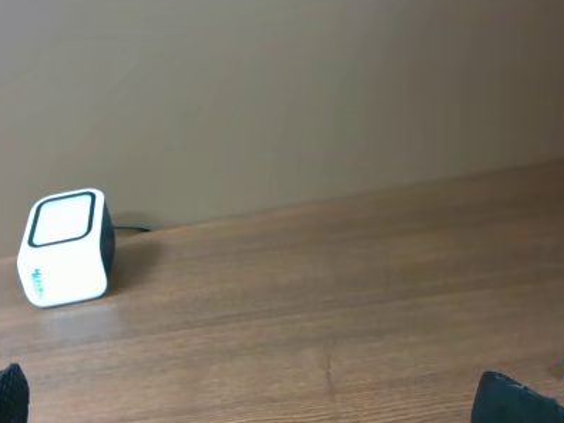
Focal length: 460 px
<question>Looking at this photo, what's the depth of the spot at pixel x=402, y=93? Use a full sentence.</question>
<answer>The estimated depth of the spot at pixel x=402, y=93 from the camera is 606 mm.</answer>
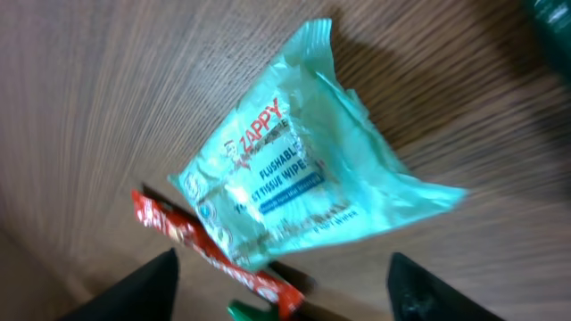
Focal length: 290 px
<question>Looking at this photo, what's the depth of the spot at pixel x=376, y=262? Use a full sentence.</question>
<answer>The estimated depth of the spot at pixel x=376, y=262 from the camera is 158 mm.</answer>
